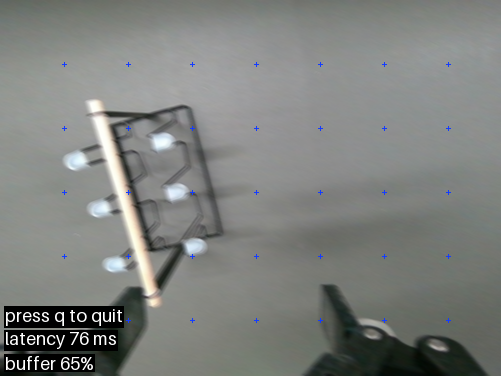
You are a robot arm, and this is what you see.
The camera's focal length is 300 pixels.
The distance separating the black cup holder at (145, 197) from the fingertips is 40.3cm.
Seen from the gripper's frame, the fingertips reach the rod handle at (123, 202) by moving 13.6cm left, 3.4cm up and 18.2cm forward.
